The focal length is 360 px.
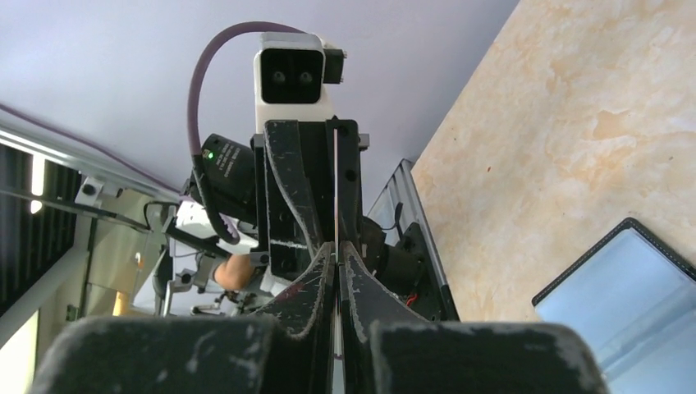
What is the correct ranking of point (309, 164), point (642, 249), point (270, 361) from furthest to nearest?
point (642, 249) > point (309, 164) > point (270, 361)

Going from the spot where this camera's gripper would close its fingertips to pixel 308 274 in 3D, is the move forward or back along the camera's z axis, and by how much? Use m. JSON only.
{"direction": "back", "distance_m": 0.045}

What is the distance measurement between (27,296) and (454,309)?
4.724 m

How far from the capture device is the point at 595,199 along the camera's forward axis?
0.297 m

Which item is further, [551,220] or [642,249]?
[551,220]

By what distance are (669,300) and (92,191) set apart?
0.926 m

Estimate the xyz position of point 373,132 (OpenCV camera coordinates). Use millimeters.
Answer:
(51, -134, 713)

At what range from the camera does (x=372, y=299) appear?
0.282 ft

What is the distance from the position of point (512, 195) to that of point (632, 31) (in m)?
0.185

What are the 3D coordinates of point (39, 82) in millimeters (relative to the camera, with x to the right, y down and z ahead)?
(-562, -213, 639)

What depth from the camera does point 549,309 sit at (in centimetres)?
28.3

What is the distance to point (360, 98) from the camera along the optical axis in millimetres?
675

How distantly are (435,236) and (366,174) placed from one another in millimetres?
285

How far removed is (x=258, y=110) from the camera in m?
0.247

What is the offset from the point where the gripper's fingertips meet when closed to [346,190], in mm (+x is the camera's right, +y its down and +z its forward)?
(3, -26, 60)

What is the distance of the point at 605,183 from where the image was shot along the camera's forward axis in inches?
11.56

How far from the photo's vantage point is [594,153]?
0.314 m

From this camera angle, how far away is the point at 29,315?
348.7 centimetres

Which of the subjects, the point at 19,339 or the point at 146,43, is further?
the point at 19,339

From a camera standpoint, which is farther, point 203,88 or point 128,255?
point 128,255

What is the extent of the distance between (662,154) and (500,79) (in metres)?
0.292

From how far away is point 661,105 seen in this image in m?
0.273

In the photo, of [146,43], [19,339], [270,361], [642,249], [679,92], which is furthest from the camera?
[19,339]

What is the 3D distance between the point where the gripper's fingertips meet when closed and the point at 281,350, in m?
0.111

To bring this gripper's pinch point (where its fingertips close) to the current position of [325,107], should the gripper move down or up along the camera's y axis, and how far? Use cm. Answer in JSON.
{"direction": "up", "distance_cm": 8.6}

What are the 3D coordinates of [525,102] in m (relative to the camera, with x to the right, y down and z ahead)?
(0.219, -0.120, 0.436)

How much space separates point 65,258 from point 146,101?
429.0 cm
